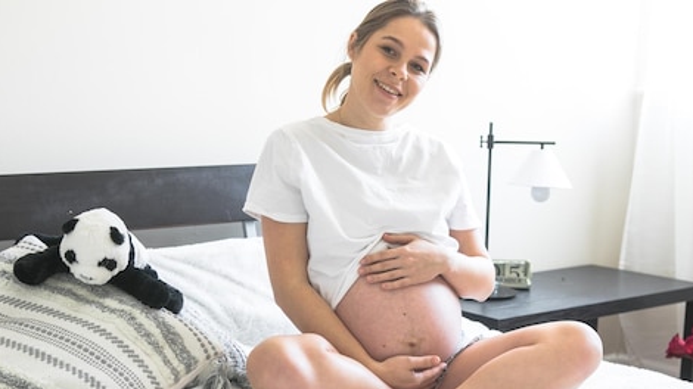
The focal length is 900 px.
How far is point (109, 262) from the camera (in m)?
1.467
